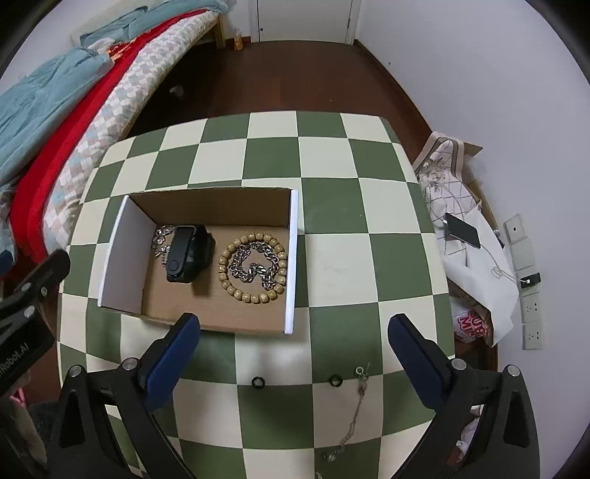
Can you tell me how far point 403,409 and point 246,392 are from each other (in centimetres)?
17.8

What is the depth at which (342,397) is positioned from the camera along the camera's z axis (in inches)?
7.79

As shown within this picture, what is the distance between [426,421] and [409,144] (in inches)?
45.45

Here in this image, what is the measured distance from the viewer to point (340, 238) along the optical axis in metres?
0.258

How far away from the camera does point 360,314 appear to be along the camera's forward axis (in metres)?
0.229

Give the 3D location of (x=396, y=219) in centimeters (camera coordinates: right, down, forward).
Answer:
(13.2, -4.0, 27.0)

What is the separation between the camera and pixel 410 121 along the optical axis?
1029 mm

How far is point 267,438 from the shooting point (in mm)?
179

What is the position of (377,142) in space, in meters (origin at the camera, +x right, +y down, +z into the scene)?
(0.135, -0.175, 0.318)

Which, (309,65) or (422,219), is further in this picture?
(309,65)

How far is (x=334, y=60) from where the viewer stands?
1.262 metres

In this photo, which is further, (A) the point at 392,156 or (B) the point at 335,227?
(A) the point at 392,156

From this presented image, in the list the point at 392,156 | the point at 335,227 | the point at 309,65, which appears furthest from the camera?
the point at 309,65

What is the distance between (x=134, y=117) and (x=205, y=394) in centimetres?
69.4

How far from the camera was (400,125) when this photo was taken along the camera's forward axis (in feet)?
3.281

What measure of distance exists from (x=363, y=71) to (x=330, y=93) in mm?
525

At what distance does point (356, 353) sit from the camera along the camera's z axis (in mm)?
215
